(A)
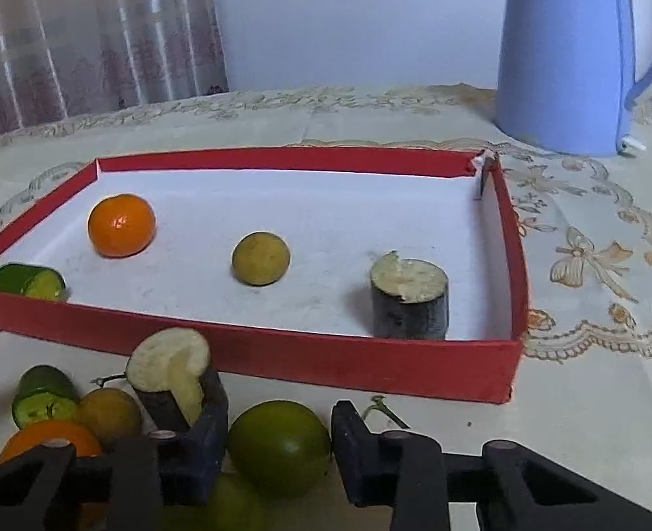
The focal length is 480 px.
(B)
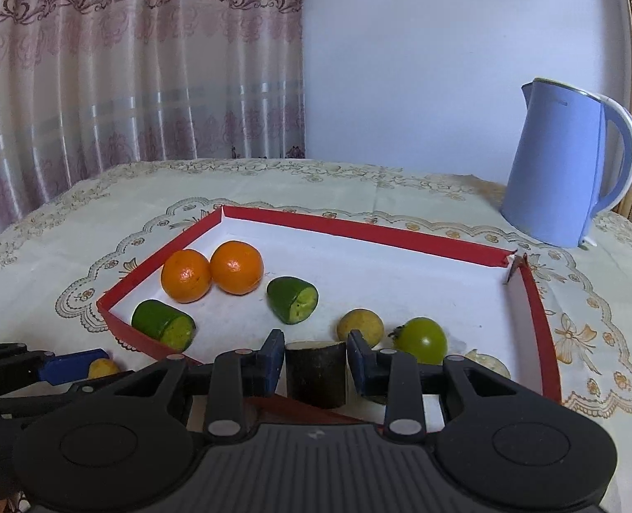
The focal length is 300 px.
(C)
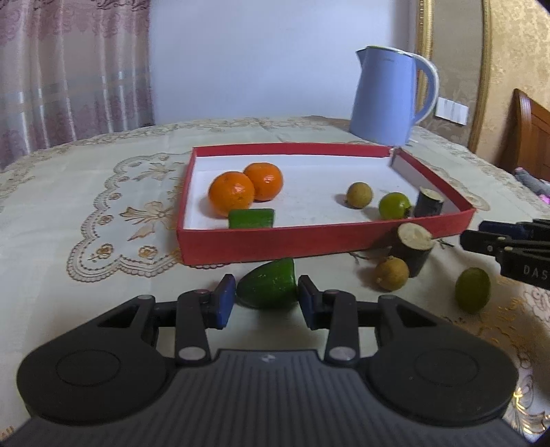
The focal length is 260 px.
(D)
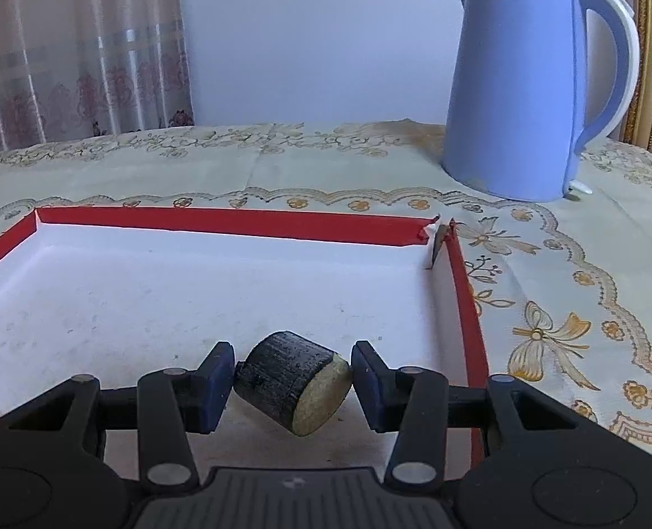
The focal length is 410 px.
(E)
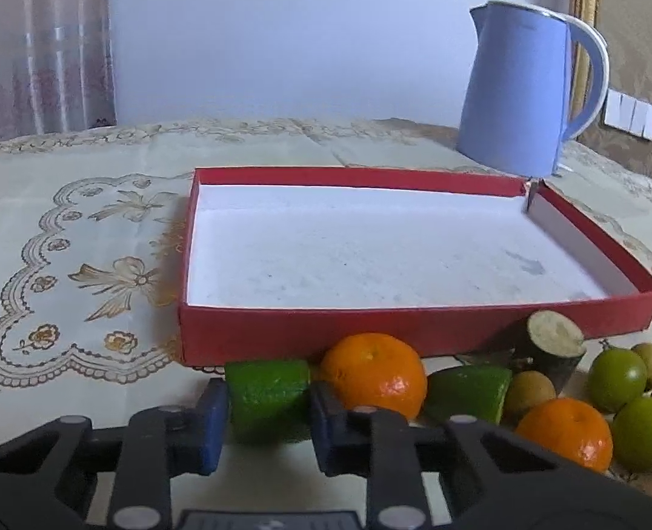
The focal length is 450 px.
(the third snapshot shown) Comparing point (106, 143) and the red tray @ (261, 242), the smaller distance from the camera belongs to the red tray @ (261, 242).
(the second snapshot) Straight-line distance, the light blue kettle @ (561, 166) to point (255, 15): 1171 mm.
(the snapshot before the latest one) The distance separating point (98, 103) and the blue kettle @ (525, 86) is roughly 1099 mm.
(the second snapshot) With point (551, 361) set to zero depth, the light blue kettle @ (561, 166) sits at 158 mm.
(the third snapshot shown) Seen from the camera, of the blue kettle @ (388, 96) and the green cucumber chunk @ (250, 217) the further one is the blue kettle.
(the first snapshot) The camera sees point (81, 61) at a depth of 960 mm.
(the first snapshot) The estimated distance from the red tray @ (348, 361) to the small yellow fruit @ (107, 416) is 97 mm.
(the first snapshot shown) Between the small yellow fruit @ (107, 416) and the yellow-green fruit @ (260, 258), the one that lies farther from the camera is the yellow-green fruit.
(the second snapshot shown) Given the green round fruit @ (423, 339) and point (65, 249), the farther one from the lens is point (65, 249).
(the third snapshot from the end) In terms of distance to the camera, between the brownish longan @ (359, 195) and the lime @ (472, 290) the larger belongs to the brownish longan.
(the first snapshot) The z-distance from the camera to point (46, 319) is 217 mm.
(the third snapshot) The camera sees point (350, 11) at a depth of 800 mm.
